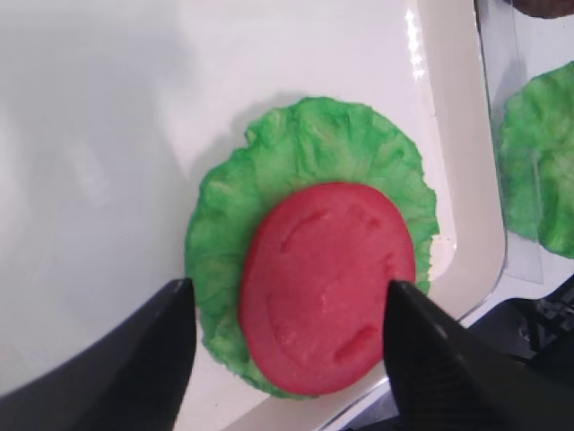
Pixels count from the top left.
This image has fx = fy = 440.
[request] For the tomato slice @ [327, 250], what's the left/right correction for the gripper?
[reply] 1.3cm to the right
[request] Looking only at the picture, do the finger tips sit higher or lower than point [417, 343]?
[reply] higher
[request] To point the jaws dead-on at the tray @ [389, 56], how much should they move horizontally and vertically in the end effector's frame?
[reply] 4.7cm to the right, 5.6cm up
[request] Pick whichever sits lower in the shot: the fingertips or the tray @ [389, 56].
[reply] the fingertips
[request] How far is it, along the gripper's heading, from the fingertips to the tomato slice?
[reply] 3.3cm
